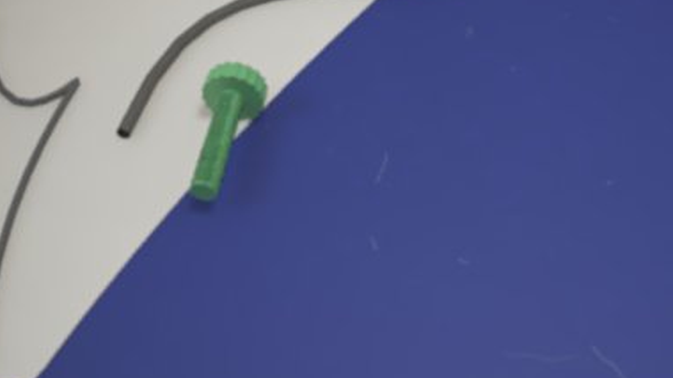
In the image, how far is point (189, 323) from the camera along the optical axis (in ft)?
0.56

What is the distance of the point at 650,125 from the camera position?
20.7 cm

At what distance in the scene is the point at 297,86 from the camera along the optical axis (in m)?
0.23

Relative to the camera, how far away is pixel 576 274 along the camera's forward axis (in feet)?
0.56

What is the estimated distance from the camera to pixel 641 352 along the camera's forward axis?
0.505 feet

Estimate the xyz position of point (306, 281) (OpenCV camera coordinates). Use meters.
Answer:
(-0.010, 0.028, 0.177)

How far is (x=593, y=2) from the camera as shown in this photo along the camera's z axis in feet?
0.84

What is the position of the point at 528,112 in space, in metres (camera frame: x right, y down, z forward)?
(0.073, -0.030, 0.213)

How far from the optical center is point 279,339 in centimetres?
16.7

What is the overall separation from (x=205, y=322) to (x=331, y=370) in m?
0.04

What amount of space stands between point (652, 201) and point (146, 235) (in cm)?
17.9

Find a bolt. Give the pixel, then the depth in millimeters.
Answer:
(231, 98), 204 millimeters

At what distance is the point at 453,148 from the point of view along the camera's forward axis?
8.06 inches
